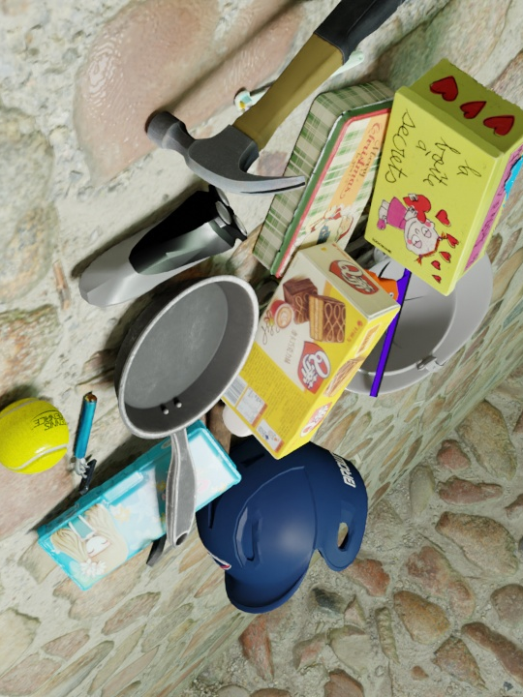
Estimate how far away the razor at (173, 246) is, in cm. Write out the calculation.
Opposite edges: (79, 291), (232, 209)
Real size across the view ≈ 14.5 cm
Size in the image = √((232 - 79)² + (291 - 209)²) = 174 px
Focal length ≈ 890 px
Distance = focal length × real size / size in the image = 890 × 14.5 / 174 = 74.2 cm
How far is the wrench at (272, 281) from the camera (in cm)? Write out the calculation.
Opposite edges: (256, 289), (374, 249)
Real size across the view ≈ 15.4 cm
Size in the image = √((374 - 256)² + (289 - 249)²) = 125 px
Distance = focal length × real size / size in the image = 890 × 15.4 / 125 = 109.6 cm
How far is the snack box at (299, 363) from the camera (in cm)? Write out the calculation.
Opposite edges: (356, 261), (244, 436)
Real size across the view ≈ 22.7 cm
Size in the image = √((356 - 244)² + (436 - 261)²) = 208 px
Distance = focal length × real size / size in the image = 890 × 22.7 / 208 = 97.1 cm
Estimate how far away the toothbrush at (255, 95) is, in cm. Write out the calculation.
Opposite edges: (234, 103), (363, 52)
Real size across the view ≈ 11.9 cm
Size in the image = √((363 - 234)² + (103 - 52)²) = 139 px
Distance = focal length × real size / size in the image = 890 × 11.9 / 139 = 76.2 cm
